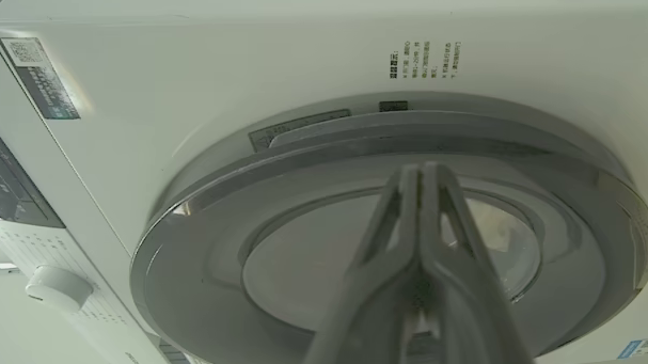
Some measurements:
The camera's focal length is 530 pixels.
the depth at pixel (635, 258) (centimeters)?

around 44.1 centimeters

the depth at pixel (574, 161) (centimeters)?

around 34.5 centimeters

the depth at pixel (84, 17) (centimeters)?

around 31.5 centimeters

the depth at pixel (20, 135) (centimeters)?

around 39.0 centimeters

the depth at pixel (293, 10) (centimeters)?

around 30.7 centimeters

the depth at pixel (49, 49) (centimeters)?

around 33.2 centimeters

